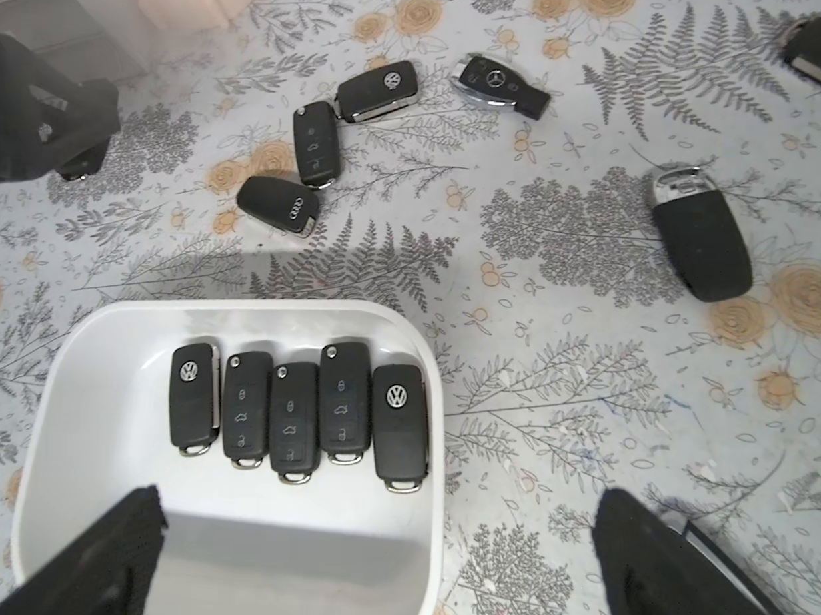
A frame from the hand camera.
Camera-to-black car key near x=345, y=360 range, in m? Tell me briefly. Roughly 0.291 m.
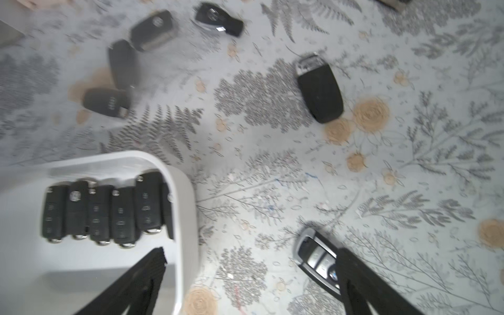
Camera-to-black Audi key fob near x=317, y=83 range, in m? Tell me briefly. Roughly 0.204 m.
